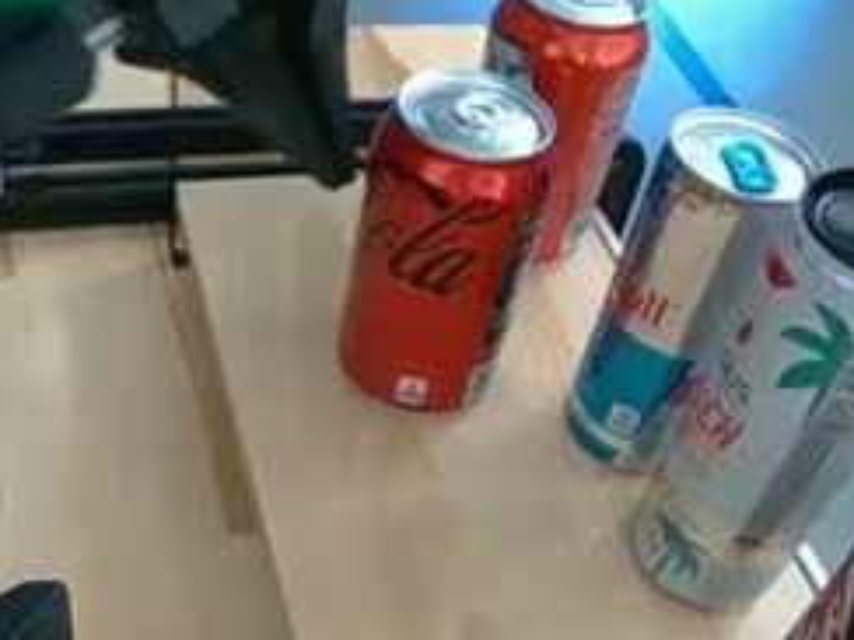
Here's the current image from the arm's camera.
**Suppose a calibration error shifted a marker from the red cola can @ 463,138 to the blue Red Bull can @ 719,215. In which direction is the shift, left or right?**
Right.

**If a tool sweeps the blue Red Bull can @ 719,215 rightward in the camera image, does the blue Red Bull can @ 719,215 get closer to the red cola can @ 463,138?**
No.

